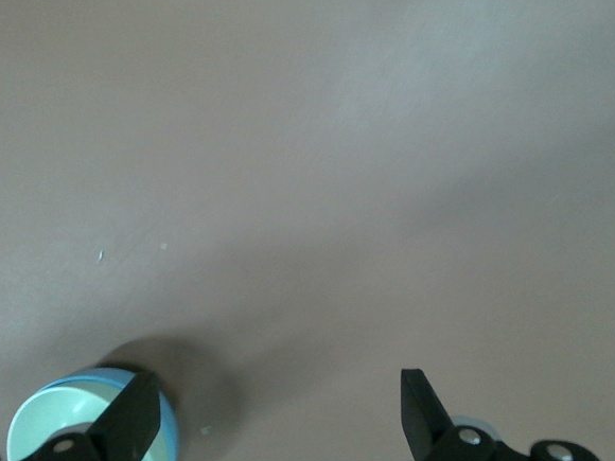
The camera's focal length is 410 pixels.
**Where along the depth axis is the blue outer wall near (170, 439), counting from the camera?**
approximately 331 mm

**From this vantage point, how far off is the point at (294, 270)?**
approximately 345 mm

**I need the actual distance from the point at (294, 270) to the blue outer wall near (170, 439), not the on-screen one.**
approximately 169 mm

